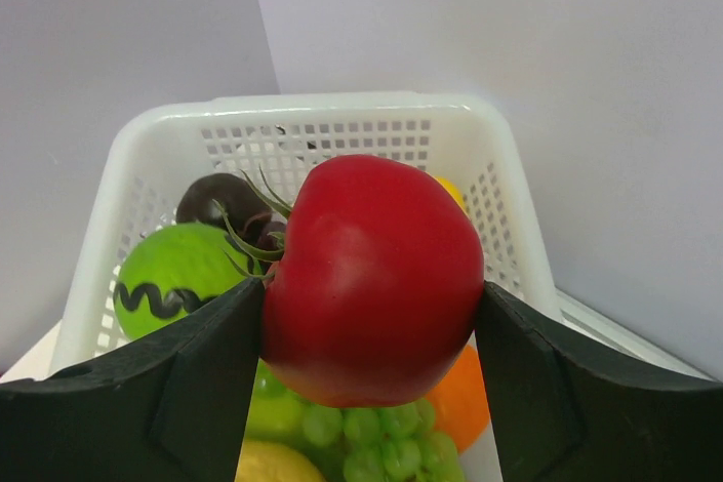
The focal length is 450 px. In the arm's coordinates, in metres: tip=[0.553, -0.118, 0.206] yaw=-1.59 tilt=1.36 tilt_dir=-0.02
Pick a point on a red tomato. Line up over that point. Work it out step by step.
Red tomato: at (371, 278)
Going straight down, the gripper lands at: (368, 289)
Error right in the picture ≈ 0.000 m
Error up in the picture ≈ -0.011 m (measured in the arm's xy plane; from this camera angle, the point appears above the landing spot)
Picture right, in the arm's axes = (cos(yaw), sin(yaw)) = (cos(-1.59), sin(-1.59)) = (-0.019, -1.000)
Picture up, in the arm's axes = (-sin(yaw), cos(yaw)) = (1.000, -0.019)
Move = error right × picture right + error up × picture up = 0.000 × (-0.019, -1.000) + (-0.011) × (1.000, -0.019) = (-0.011, 0.000) m
Goal = tip + move = (0.553, -0.118) + (-0.011, 0.000) = (0.542, -0.118) m
Distance to move = √((-0.011)² + 0.000²) = 0.011 m
Lined up already (within 0.02 m)? 0.011 < 0.02, so yes
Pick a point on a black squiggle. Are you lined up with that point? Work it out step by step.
Black squiggle: at (159, 306)
Going straight down, the gripper lands at: (368, 289)
Error right in the picture ≈ -0.106 m
Error up in the picture ≈ 0.019 m (measured in the arm's xy plane; from this camera angle, the point appears below the landing spot)
Picture right, in the arm's axes = (cos(yaw), sin(yaw)) = (cos(-1.59), sin(-1.59)) = (-0.019, -1.000)
Picture up, in the arm's axes = (-sin(yaw), cos(yaw)) = (1.000, -0.019)
Move = error right × picture right + error up × picture up = -0.106 × (-0.019, -1.000) + 0.019 × (1.000, -0.019) = (0.021, 0.106) m
Goal = tip + move = (0.553, -0.118) + (0.021, 0.106) = (0.574, -0.012) m
Distance to move = √(0.021² + 0.106²) = 0.108 m
Lined up (within 0.02 m)? 0.108 ≥ 0.02, so no
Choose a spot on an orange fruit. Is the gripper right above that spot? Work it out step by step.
Orange fruit: at (459, 401)
Going straight down, the gripper lands at: (368, 289)
Error right in the picture ≈ 0.050 m
Error up in the picture ≈ -0.020 m
Picture right, in the arm's axes = (cos(yaw), sin(yaw)) = (cos(-1.59), sin(-1.59)) = (-0.019, -1.000)
Picture up, in the arm's axes = (-sin(yaw), cos(yaw)) = (1.000, -0.019)
Move = error right × picture right + error up × picture up = 0.050 × (-0.019, -1.000) + (-0.020) × (1.000, -0.019) = (-0.021, -0.050) m
Goal = tip + move = (0.553, -0.118) + (-0.021, -0.050) = (0.532, -0.168) m
Distance to move = √((-0.021)² + (-0.050)²) = 0.054 m
Lined up (within 0.02 m)? 0.054 ≥ 0.02, so no
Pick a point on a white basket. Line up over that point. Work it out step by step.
White basket: at (316, 107)
Going straight down, the gripper lands at: (368, 289)
Error right in the picture ≈ -0.038 m
Error up in the picture ≈ 0.167 m
Picture right, in the arm's axes = (cos(yaw), sin(yaw)) = (cos(-1.59), sin(-1.59)) = (-0.019, -1.000)
Picture up, in the arm's axes = (-sin(yaw), cos(yaw)) = (1.000, -0.019)
Move = error right × picture right + error up × picture up = -0.038 × (-0.019, -1.000) + 0.167 × (1.000, -0.019) = (0.168, 0.035) m
Goal = tip + move = (0.553, -0.118) + (0.168, 0.035) = (0.721, -0.083) m
Distance to move = √(0.168² + 0.035²) = 0.172 m
Lined up already (within 0.02 m)? 0.172 ≥ 0.02, so no
